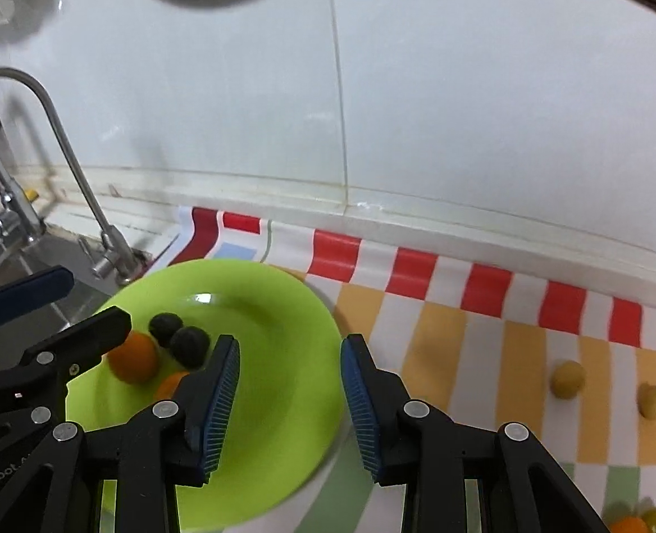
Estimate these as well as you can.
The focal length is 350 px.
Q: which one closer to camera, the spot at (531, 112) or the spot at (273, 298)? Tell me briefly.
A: The nearer one is the spot at (531, 112).
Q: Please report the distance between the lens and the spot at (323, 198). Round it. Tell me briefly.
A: 0.30 metres or so.
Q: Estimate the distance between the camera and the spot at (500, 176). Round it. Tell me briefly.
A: It's 0.23 metres away.
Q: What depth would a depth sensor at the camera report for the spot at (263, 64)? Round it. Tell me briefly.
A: It's 0.23 metres away.
